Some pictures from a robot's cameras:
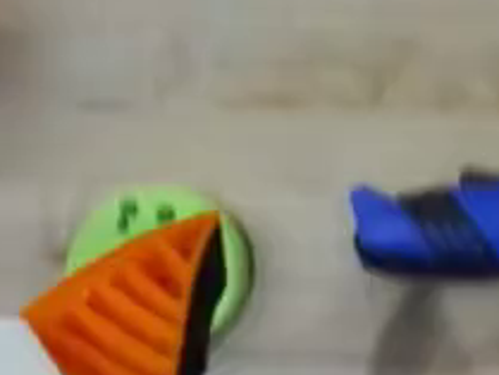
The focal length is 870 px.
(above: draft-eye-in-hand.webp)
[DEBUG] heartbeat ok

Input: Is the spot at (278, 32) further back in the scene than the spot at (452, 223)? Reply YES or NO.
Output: YES
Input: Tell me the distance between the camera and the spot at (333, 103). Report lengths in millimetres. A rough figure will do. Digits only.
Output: 474
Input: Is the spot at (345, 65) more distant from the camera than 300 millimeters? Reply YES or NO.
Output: YES
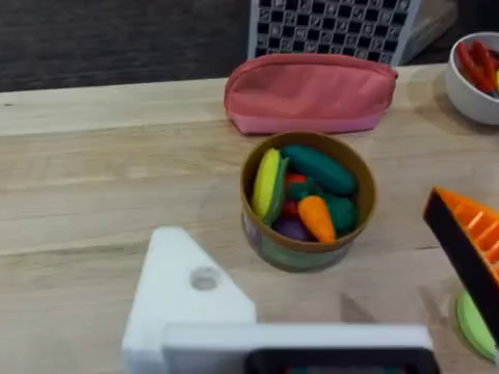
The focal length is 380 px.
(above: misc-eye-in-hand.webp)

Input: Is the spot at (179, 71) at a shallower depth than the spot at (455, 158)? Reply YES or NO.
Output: NO
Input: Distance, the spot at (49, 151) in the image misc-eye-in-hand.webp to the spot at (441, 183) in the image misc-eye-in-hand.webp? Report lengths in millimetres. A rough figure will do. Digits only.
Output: 555
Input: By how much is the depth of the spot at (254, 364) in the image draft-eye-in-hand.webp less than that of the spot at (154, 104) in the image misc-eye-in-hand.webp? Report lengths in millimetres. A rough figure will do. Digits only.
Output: 155
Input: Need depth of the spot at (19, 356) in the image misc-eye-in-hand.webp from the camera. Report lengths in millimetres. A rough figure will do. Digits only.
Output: 380
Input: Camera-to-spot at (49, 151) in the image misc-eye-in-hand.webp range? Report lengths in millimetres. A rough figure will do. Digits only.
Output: 546
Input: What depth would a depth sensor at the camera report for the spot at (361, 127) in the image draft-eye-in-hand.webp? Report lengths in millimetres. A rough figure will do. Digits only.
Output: 466
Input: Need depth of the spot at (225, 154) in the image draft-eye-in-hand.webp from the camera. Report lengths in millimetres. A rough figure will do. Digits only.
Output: 481
